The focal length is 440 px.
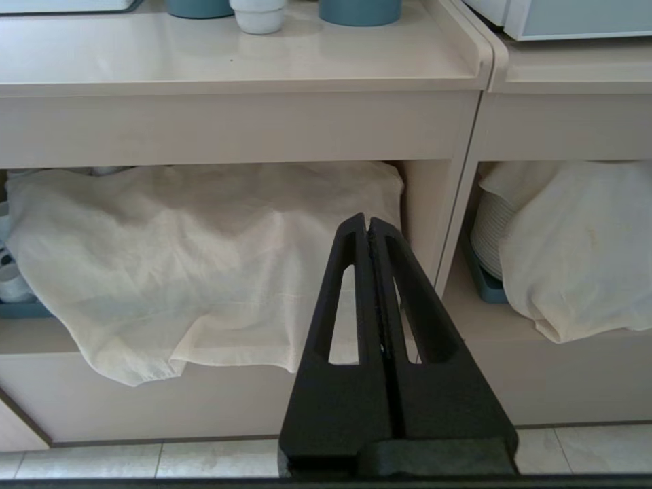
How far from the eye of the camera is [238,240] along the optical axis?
0.740 metres

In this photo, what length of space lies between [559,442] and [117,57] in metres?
1.193

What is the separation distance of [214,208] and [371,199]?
275 mm

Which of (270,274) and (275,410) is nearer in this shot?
(270,274)

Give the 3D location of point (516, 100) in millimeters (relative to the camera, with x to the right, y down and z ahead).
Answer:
(211, -160, 486)

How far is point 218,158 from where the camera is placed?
52.8 cm

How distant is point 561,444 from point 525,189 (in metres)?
0.695

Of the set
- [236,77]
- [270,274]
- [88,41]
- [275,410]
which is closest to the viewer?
[236,77]

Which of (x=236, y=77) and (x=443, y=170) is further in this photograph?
(x=443, y=170)

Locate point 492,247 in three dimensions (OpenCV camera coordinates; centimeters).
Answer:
(32.1, 0.5, 84.9)

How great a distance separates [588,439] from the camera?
1.053 meters

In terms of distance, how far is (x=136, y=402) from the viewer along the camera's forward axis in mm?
909

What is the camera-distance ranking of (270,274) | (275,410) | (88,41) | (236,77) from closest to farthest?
(236,77) → (88,41) → (270,274) → (275,410)

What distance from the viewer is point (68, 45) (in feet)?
1.778

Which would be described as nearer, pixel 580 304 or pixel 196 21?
pixel 196 21

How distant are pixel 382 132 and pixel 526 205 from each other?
1.176 feet

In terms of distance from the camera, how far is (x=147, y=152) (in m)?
0.518

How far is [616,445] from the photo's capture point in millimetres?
1044

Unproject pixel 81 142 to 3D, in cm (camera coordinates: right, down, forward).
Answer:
(-27.8, -11.6, 50.4)

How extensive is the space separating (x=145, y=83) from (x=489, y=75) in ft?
1.187

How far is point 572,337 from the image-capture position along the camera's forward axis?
800 millimetres

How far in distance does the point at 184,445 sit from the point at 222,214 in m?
0.629

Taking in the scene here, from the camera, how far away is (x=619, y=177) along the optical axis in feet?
2.266
